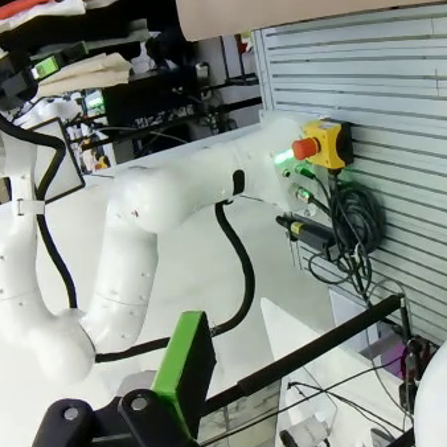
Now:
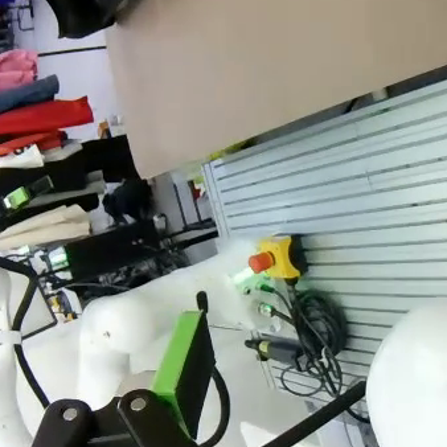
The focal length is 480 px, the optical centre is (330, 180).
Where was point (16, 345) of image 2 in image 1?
[39, 216]
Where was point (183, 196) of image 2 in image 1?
[228, 47]
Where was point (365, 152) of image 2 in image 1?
[438, 54]
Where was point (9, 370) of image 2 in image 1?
[30, 243]
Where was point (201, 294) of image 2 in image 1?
[238, 172]
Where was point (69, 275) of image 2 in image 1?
[104, 120]
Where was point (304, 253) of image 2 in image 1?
[352, 143]
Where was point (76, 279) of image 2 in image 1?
[111, 124]
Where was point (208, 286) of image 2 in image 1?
[246, 164]
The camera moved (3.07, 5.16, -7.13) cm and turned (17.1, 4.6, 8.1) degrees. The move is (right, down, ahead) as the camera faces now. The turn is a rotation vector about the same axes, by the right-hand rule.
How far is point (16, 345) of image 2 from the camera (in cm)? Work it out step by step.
In image 1: (39, 216)
Lens distortion: too large to triangulate
Depth by eye ≈ 76.7 cm
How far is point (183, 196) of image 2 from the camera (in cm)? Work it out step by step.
In image 1: (228, 47)
Lens distortion: too large to triangulate
Depth by eye ≈ 293.9 cm
